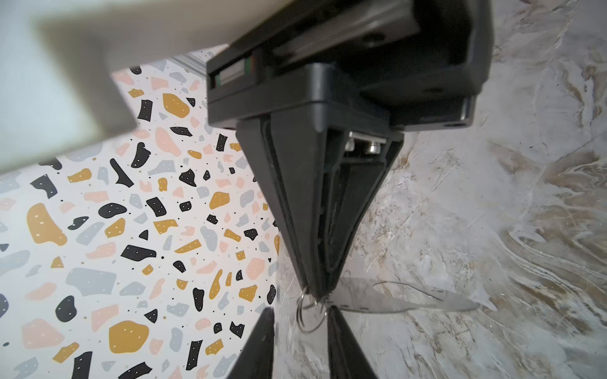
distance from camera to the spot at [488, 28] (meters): 0.05
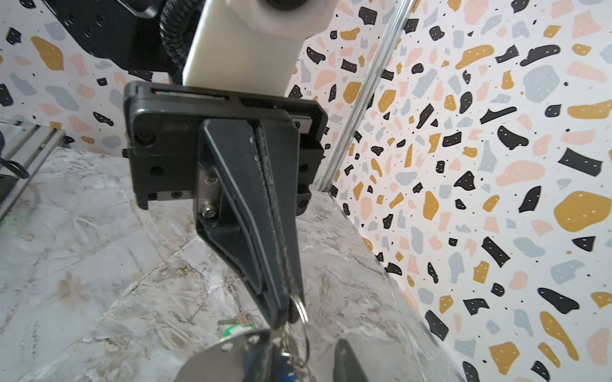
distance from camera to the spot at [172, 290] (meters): 0.41
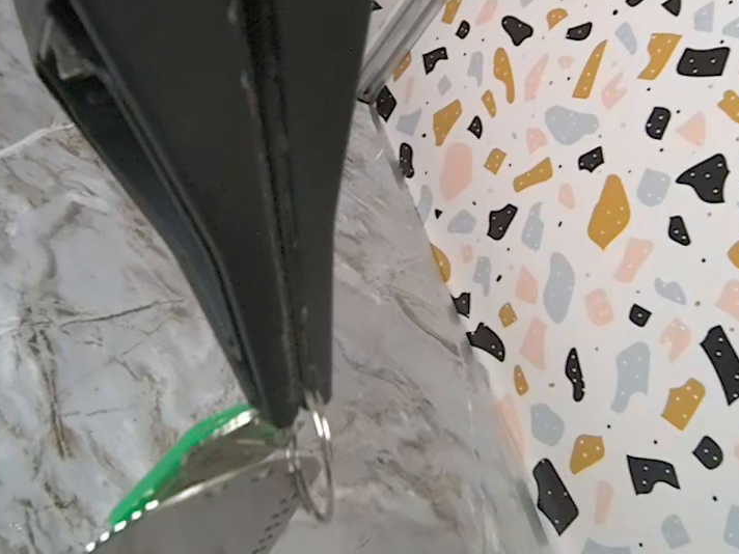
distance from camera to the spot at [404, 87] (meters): 0.88
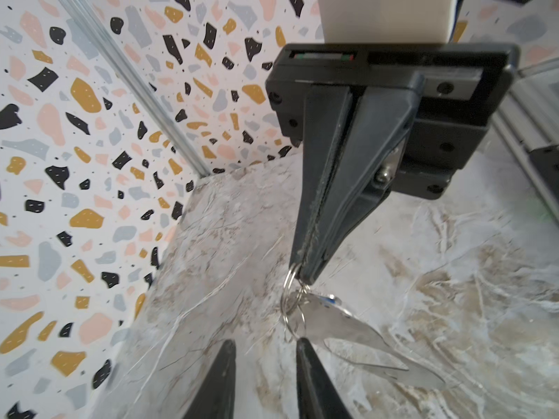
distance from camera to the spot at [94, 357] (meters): 0.44
